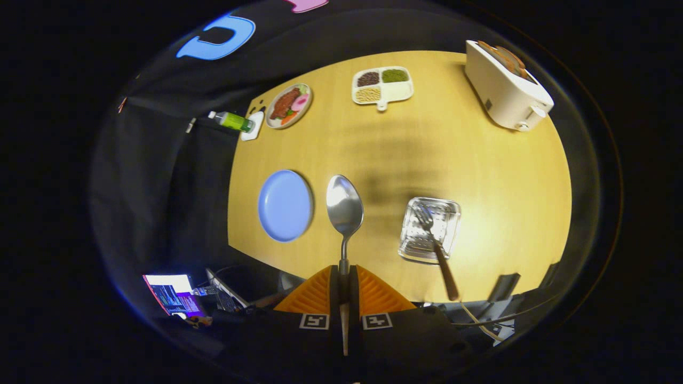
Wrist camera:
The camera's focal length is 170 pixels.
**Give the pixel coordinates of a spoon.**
x=345, y=208

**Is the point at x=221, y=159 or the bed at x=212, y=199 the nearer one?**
Not visible

